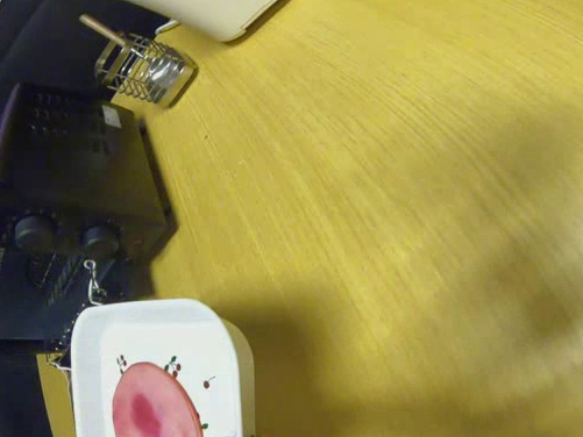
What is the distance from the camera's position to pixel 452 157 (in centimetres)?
21.7

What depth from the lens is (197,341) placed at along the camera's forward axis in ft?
0.556

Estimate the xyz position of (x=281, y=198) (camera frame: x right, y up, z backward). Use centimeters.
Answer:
(-0.8, 1.9, -30.4)

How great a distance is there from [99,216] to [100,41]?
57.4cm

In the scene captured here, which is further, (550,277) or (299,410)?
(299,410)

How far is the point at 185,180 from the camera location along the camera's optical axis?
40.2 centimetres

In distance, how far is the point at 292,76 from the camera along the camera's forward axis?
1.066 feet

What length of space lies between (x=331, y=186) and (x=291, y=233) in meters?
0.051

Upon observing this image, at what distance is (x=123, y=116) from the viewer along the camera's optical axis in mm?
454

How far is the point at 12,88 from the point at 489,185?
0.838 meters

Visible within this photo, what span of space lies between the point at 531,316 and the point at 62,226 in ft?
1.144

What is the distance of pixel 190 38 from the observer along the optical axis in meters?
0.472

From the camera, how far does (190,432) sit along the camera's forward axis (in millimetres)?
151

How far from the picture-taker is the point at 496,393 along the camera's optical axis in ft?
0.553

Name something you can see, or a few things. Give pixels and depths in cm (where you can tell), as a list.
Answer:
- small wire holder [144,69]
- oven [69,214]: 28.4 cm
- table [482,203]: 20.0 cm
- tray [214,386]: 15.6 cm

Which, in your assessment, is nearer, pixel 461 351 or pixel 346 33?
pixel 461 351

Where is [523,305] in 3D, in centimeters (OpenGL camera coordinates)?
(12.6, -4.6, -17.3)

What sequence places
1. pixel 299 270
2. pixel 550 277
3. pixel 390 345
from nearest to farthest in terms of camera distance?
1. pixel 550 277
2. pixel 390 345
3. pixel 299 270
